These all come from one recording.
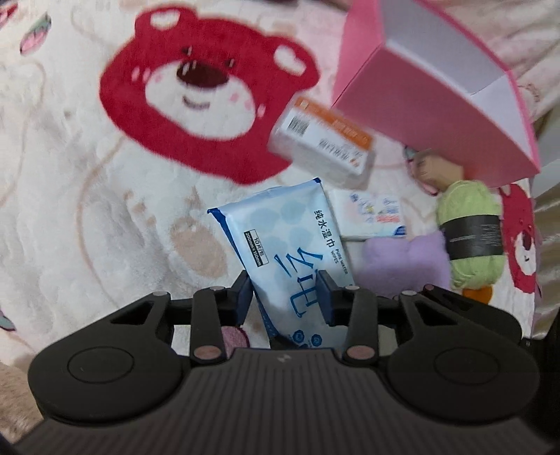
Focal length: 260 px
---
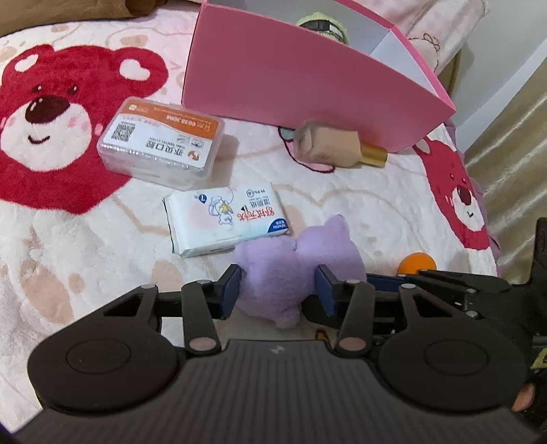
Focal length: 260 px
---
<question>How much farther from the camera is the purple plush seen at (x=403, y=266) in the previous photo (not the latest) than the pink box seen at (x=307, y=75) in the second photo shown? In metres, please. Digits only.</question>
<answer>0.042</answer>
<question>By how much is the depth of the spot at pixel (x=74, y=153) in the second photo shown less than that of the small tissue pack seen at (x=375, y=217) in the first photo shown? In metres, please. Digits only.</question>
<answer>0.094</answer>
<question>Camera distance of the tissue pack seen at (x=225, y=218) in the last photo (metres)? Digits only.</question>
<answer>0.167</answer>
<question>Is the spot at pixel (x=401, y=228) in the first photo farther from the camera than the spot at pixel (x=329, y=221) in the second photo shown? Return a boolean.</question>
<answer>true</answer>
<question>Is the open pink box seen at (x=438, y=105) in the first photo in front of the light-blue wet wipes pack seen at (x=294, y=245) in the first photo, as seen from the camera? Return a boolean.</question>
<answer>false</answer>
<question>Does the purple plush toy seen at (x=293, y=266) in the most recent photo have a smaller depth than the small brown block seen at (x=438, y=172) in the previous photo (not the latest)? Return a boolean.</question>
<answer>true</answer>
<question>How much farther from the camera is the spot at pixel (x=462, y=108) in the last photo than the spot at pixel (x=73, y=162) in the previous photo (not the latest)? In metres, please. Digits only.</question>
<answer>0.520</answer>
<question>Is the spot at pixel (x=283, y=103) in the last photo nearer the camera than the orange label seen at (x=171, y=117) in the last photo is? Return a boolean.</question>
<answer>false</answer>
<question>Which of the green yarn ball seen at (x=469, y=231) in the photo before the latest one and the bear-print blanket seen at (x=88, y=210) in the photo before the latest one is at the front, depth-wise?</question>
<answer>bear-print blanket</answer>
